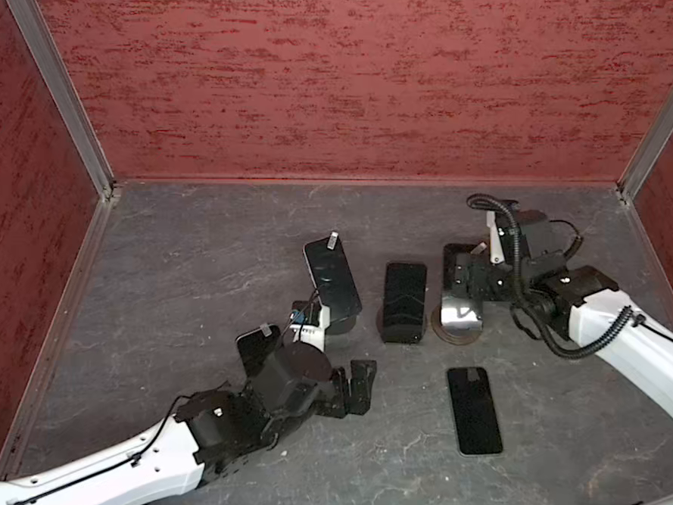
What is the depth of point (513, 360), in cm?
96.9
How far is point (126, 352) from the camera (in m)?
0.97
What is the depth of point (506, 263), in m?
0.70
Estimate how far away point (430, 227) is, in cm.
116.3
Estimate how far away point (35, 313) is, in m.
1.00
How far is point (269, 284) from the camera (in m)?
1.07
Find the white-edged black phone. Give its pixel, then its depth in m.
(478, 427), 0.885 m
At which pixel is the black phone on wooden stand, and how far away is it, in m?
(404, 283), 0.951 m
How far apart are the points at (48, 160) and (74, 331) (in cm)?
32.8
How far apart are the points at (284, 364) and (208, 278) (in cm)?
54.3
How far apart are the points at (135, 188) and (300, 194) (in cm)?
37.1
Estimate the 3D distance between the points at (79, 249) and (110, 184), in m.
0.17
